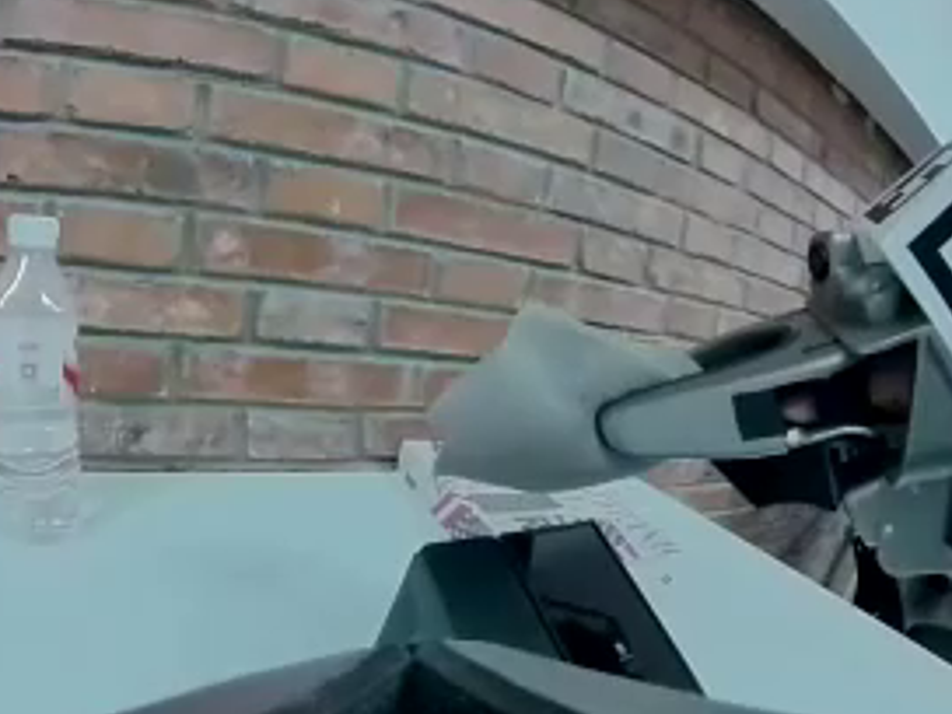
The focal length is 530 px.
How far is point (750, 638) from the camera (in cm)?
35.1
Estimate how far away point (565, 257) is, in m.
0.60
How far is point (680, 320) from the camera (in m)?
0.71
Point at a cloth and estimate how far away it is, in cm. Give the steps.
Pixel: (516, 421)
Opposite edges: (529, 489), (585, 327)
Span in the image = √((585 − 529)² + (489 − 327)²) = 171 px
Physical span ≈ 8.2 cm
Distance from the camera = focal length × physical span ÷ span in the image = 530 × 8.2 ÷ 171 = 25.4 cm
